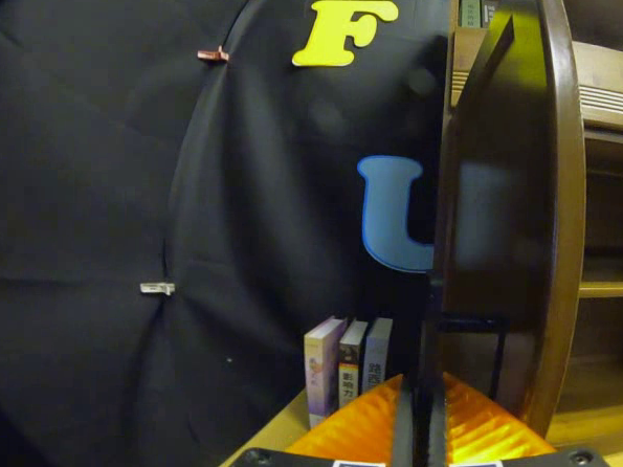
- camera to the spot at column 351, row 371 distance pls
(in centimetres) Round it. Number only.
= 52
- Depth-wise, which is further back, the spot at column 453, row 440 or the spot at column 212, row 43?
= spot at column 212, row 43
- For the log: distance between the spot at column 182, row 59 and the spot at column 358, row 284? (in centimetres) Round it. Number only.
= 84
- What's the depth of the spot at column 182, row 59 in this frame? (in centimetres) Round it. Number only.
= 76
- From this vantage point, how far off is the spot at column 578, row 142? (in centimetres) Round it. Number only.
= 8
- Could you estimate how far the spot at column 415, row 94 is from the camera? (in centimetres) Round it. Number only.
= 79
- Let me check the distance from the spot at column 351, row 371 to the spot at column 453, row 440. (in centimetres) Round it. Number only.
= 48
